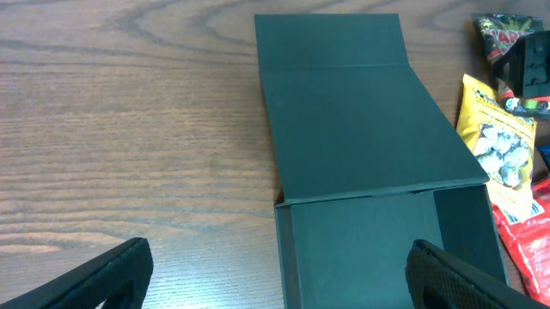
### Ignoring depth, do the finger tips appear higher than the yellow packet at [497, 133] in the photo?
No

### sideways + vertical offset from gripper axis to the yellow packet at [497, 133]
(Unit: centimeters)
Right: 26.4 cm and down: 5.1 cm

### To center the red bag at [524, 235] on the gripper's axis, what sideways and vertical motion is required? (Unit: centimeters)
Right: 28.7 cm and down: 15.3 cm

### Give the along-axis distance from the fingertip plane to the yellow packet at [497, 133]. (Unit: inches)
Approx. 9.4 in

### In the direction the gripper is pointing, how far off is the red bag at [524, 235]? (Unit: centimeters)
Approx. 17.7 cm

